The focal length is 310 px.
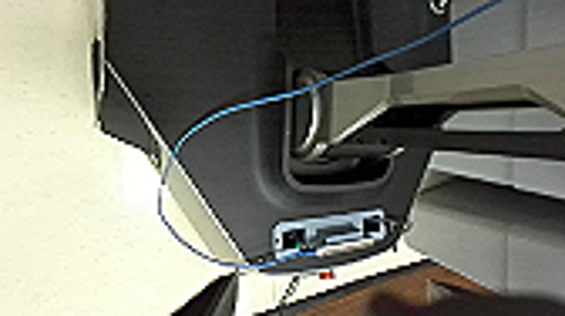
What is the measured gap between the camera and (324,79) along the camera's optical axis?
1.270ft

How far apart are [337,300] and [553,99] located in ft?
3.177

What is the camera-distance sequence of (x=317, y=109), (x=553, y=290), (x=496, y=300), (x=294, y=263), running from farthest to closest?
(x=553, y=290) > (x=294, y=263) > (x=317, y=109) > (x=496, y=300)

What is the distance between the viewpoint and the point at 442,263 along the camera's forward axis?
0.999 meters

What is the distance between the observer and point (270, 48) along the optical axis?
43.9 centimetres

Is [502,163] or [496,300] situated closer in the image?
[496,300]

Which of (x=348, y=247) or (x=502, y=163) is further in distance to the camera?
(x=502, y=163)

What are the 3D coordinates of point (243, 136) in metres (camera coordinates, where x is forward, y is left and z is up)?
(0.420, 0.053, 0.030)

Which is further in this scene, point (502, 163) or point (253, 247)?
point (502, 163)

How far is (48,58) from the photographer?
58.9 centimetres

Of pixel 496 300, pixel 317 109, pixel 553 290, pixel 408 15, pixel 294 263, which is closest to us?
pixel 496 300

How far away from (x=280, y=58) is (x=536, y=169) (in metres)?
0.660

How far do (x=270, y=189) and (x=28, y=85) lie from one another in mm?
521

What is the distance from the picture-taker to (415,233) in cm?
106.6

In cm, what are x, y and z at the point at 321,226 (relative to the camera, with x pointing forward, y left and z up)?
(48.3, -6.1, -10.9)

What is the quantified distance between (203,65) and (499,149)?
1.118 ft

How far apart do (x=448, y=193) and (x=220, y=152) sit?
90.2 centimetres

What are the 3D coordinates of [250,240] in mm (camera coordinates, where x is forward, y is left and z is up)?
(432, 45, -117)

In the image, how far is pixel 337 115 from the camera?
36.1 centimetres

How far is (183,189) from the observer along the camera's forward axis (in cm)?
44.8

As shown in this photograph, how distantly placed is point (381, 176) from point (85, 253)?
62.7 cm

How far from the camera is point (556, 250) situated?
70.8 centimetres

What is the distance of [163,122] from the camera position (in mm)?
380
